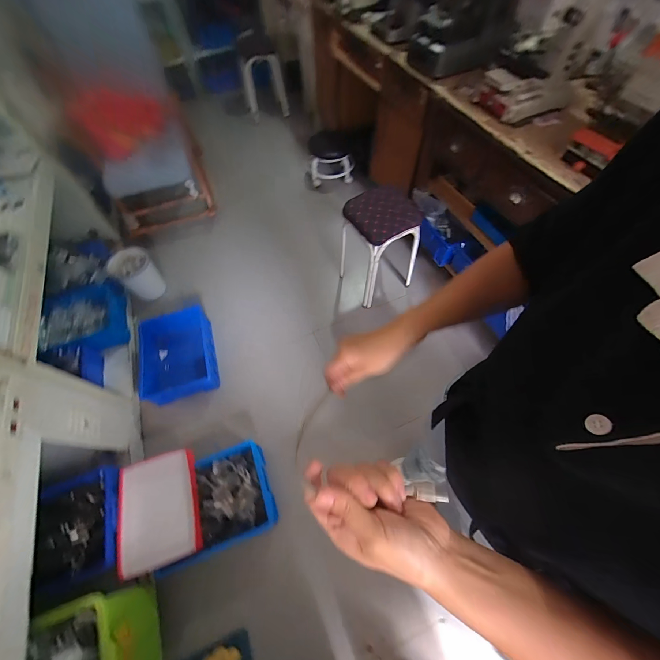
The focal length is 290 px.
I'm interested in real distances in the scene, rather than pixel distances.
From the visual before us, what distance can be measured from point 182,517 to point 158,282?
117.4cm

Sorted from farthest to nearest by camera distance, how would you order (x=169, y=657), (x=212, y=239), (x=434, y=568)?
(x=212, y=239)
(x=169, y=657)
(x=434, y=568)

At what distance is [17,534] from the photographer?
2.318 feet

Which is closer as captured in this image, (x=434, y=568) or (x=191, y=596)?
(x=434, y=568)

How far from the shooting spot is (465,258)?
1.454 metres

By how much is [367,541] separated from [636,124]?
115.6 centimetres

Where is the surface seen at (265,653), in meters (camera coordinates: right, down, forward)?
(-0.213, 1.062, 0.939)

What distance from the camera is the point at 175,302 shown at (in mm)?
1682

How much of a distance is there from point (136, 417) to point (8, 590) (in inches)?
25.62

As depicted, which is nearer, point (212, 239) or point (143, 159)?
point (143, 159)

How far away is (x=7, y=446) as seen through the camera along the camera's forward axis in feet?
2.474

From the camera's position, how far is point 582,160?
32.80 inches

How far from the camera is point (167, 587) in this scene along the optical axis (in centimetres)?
92.8

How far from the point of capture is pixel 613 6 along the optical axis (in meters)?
1.023

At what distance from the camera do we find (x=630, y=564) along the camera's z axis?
16.6 centimetres

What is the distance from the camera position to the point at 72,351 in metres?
1.276

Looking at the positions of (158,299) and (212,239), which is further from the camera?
(212,239)

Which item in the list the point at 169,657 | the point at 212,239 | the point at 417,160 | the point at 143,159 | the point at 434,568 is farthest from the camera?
the point at 212,239

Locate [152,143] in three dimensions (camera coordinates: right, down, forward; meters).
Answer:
(-0.932, -0.976, 1.498)

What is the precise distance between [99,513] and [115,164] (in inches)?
66.52

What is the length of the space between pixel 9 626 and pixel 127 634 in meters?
0.272

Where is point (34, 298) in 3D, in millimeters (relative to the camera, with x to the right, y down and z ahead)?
(-1030, -110, 997)

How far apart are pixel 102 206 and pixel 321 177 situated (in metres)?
1.373
